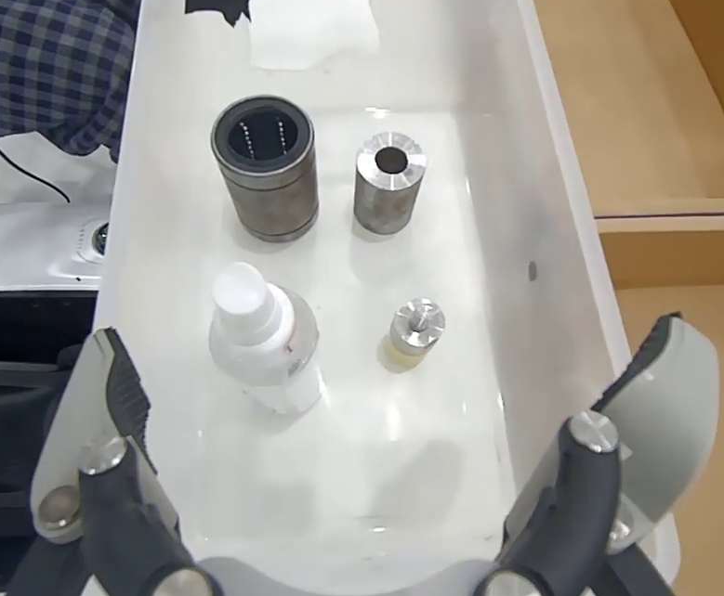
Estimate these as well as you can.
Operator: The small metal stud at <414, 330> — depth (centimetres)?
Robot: Roughly 22 cm.
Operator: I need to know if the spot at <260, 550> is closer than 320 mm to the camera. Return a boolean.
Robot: true
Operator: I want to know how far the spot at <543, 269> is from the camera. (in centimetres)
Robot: Maybe 21 cm.
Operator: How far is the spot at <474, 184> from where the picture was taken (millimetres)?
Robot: About 294 mm.
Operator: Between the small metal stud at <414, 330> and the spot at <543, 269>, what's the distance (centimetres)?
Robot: It's about 7 cm.
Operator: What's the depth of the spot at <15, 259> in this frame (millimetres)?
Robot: Maybe 517 mm.
